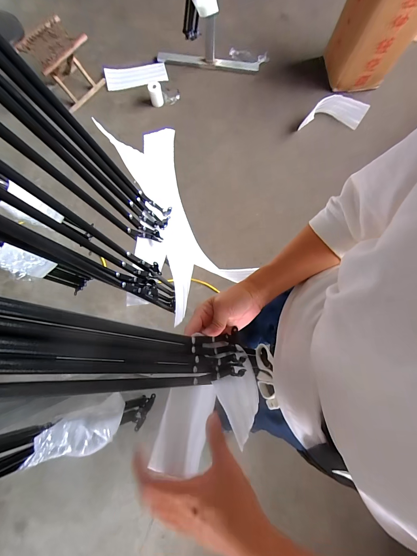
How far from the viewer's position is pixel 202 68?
5.368 feet

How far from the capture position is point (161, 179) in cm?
61.7

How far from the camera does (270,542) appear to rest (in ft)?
0.756

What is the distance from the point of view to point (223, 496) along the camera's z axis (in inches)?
9.69

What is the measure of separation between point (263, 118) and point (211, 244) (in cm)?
87.5

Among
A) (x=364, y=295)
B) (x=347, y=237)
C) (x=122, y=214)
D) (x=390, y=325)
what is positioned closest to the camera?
(x=390, y=325)

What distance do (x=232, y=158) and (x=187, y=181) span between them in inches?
12.00

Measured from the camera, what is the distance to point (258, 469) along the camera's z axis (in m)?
1.245

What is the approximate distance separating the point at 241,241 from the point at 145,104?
40.36 inches

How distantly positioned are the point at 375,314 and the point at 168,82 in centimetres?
188.0

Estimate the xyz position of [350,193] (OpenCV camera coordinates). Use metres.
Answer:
(0.177, -0.105, 0.324)

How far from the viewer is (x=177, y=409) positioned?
1.074 feet

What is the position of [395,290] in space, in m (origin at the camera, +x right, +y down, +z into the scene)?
(0.123, 0.008, 0.172)

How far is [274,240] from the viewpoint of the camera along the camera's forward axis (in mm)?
1394

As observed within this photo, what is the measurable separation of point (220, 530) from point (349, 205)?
1.187 feet

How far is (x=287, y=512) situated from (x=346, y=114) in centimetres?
197.8

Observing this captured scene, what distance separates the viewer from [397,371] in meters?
0.179

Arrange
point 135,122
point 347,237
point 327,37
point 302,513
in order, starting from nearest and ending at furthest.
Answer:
point 347,237 → point 302,513 → point 135,122 → point 327,37

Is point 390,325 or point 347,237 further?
point 347,237

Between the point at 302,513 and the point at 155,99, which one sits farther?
the point at 155,99

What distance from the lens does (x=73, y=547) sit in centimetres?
111.7

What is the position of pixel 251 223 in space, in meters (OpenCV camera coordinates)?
(0.232, -0.299, 1.430)

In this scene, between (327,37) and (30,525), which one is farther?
(327,37)
